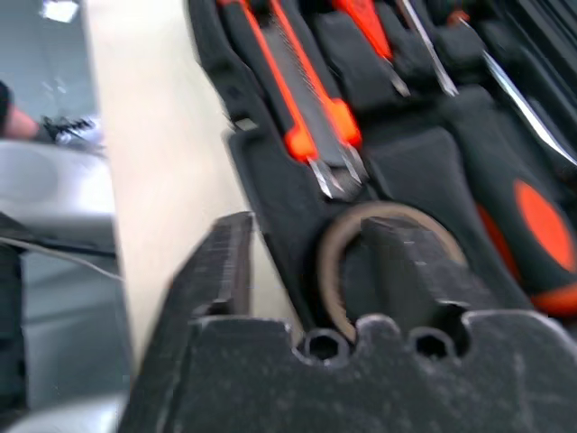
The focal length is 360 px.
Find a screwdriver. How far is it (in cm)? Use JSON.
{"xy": [532, 232], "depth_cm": 12.2}
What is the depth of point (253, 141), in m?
0.14
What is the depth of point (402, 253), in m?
0.08
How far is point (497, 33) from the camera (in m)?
0.16
